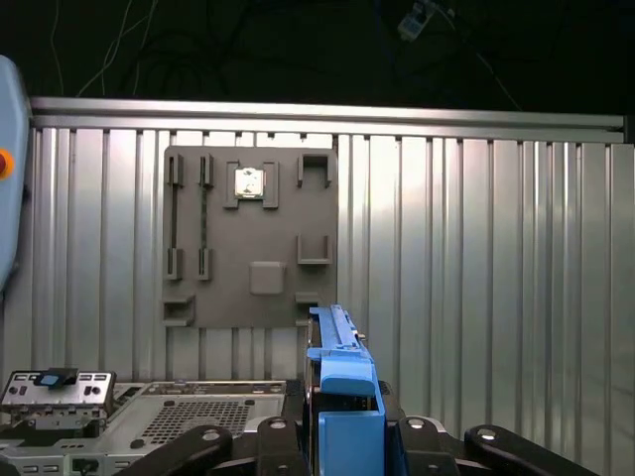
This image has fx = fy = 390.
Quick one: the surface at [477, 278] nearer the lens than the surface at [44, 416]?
no

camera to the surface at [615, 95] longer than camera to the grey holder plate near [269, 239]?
yes

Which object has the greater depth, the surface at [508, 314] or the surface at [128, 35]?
the surface at [128, 35]

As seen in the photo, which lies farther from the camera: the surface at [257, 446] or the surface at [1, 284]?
the surface at [1, 284]

